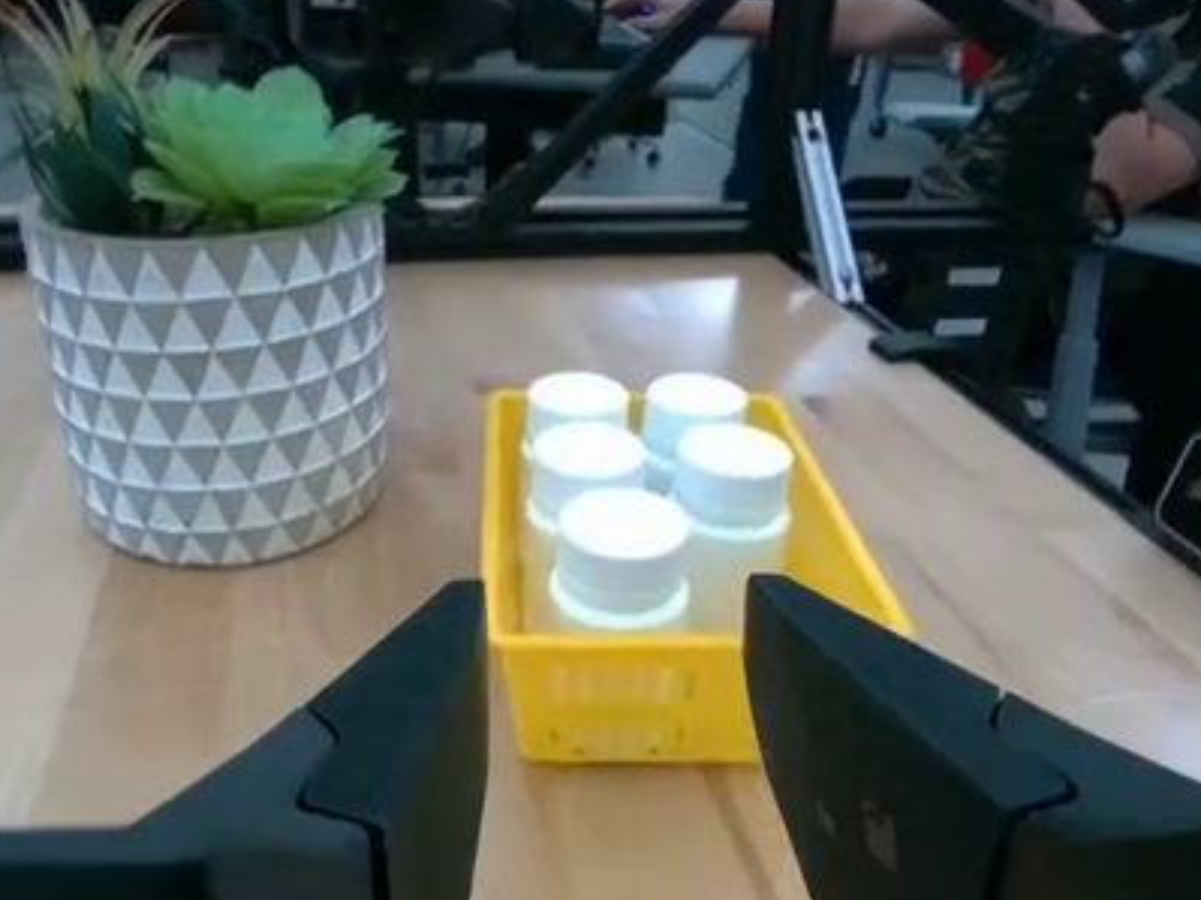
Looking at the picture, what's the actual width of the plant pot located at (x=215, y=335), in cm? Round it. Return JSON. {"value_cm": 12}
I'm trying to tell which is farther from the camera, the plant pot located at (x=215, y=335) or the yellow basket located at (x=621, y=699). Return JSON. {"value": "plant pot"}
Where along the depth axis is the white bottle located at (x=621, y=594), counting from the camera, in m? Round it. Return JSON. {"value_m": 0.26}
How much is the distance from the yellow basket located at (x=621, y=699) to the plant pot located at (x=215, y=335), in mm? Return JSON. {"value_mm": 178}
